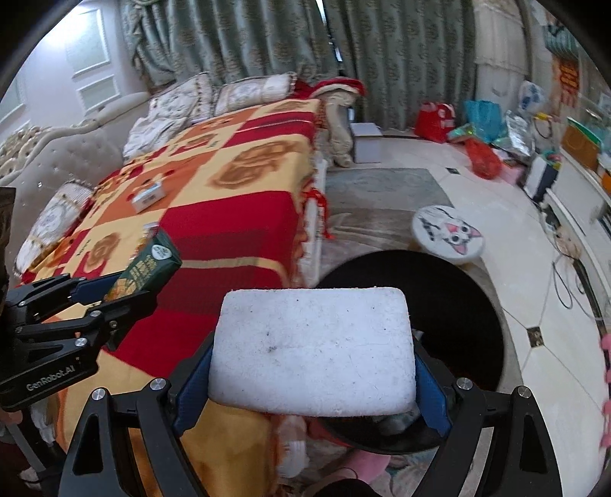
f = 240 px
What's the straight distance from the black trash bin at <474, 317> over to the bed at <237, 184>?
38.5cm
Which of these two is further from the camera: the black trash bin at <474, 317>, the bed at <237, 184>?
the bed
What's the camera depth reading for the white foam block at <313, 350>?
9.0cm
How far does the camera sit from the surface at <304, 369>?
8.6cm
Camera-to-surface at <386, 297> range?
9.9cm
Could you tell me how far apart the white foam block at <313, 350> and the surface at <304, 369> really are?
0.8cm
